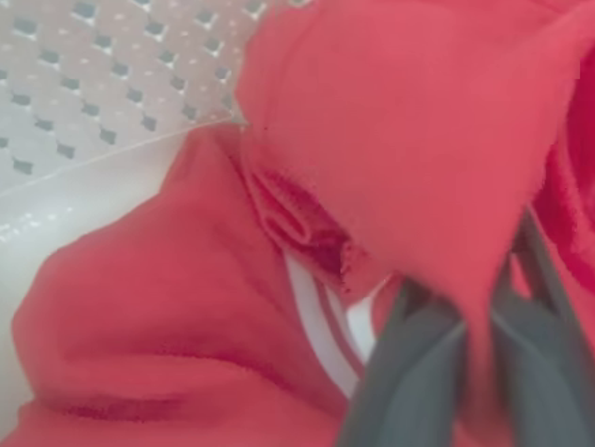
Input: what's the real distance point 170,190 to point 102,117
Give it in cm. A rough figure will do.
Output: approximately 3 cm
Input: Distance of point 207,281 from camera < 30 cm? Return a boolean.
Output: true
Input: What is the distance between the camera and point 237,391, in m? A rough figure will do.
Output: approximately 0.20 m
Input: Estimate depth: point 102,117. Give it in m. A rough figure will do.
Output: approximately 0.20 m
